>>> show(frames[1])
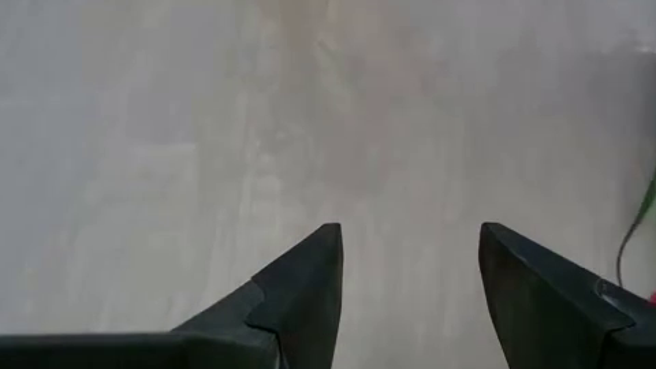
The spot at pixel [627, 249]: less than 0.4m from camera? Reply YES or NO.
YES
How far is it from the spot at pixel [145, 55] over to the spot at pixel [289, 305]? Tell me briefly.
Roughly 0.210m.
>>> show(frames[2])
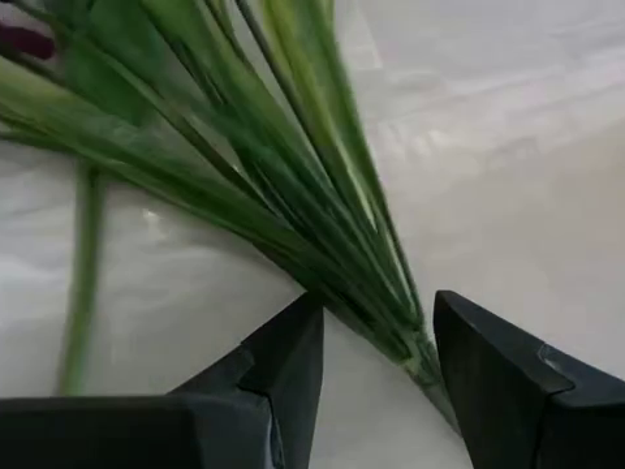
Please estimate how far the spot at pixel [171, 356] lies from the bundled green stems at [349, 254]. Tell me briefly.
They're about 0.052m apart.
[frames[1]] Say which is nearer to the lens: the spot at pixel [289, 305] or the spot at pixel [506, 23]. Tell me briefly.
That would be the spot at pixel [289, 305].
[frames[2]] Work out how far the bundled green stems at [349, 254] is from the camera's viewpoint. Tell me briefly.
I'd say 0.114m.
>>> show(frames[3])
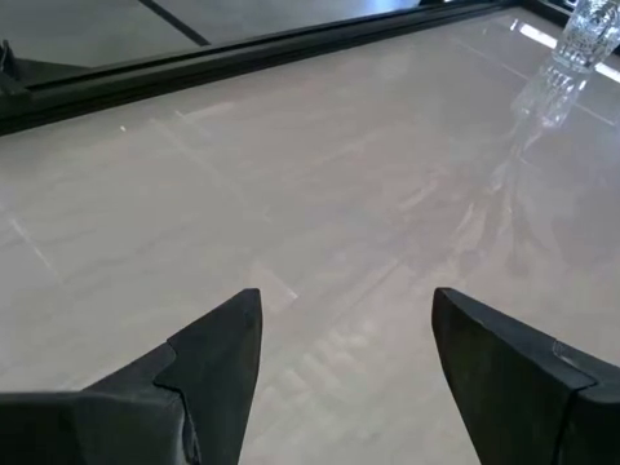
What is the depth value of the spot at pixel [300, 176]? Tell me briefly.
0.260m from the camera.
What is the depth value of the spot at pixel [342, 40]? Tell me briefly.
The spot at pixel [342, 40] sits about 0.391m away.
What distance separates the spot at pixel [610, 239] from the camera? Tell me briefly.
I'd say 0.290m.
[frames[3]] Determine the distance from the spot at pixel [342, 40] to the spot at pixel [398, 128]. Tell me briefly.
roughly 0.126m
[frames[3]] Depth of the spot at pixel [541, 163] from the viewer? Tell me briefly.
The depth is 0.338m.
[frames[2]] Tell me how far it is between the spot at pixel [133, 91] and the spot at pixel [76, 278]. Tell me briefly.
About 0.048m apart.
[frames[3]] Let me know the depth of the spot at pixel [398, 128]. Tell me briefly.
Somewhere near 0.323m.
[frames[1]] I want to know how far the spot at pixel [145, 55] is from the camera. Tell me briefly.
The camera is 0.238m from the spot at pixel [145, 55].
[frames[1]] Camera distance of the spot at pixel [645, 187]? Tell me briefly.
Around 0.195m.
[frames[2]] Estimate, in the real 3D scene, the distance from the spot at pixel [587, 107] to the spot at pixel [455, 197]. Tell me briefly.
My estimate is 0.069m.
